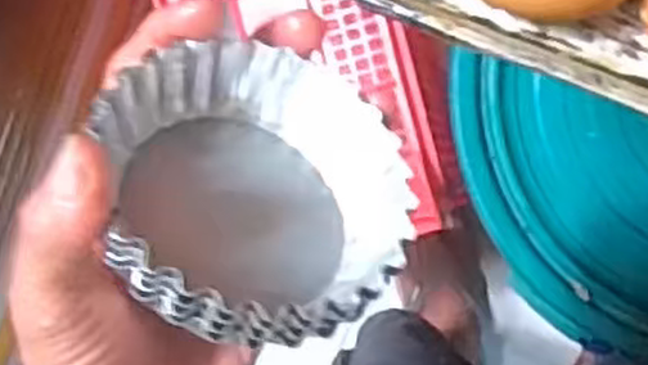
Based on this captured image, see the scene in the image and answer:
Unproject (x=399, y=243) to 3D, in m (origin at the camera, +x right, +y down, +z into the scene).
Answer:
(0.023, 0.019, 0.285)

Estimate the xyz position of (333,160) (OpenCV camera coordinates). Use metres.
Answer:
(0.003, -0.007, 0.321)

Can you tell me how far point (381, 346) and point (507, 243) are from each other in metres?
0.145

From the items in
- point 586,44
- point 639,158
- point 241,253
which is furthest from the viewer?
point 639,158

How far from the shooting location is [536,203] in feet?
2.348

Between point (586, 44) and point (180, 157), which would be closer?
point (180, 157)

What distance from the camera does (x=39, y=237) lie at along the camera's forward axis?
252 mm

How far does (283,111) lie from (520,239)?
16.93 inches

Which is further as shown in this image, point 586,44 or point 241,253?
point 586,44

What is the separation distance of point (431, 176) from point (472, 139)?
5.7 centimetres

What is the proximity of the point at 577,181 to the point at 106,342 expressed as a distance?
1.651 ft

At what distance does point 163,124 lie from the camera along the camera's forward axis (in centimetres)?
31.1

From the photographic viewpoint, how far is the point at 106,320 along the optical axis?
276mm

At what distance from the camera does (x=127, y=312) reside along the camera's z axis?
0.929 ft

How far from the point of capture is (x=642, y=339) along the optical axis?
2.298ft

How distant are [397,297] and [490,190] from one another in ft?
1.637

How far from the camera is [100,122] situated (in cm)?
27.5

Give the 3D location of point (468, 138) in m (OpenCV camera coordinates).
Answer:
(0.109, -0.033, 0.718)

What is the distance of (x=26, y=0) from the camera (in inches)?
48.02

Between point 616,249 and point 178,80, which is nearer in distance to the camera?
point 178,80

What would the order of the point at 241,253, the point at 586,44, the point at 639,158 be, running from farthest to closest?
1. the point at 639,158
2. the point at 586,44
3. the point at 241,253

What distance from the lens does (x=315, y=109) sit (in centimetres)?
32.1

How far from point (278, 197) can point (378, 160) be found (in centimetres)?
3.5
